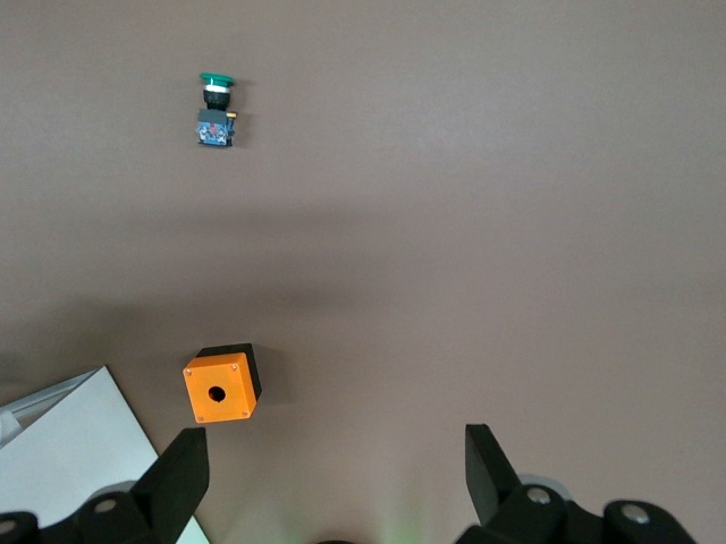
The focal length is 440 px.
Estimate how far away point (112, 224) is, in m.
0.563
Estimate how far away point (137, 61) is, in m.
0.513
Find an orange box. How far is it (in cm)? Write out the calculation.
Position in the image: (220, 376)
Opposite edges: (218, 347), (226, 419)
Span in pixels = √((226 - 218)² + (419 - 347)²) = 72 px
Actual span ≈ 9.5 cm
Distance = focal length × actual span / span in pixels = 440 × 9.5 / 72 = 58.1 cm
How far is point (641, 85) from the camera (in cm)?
50.9
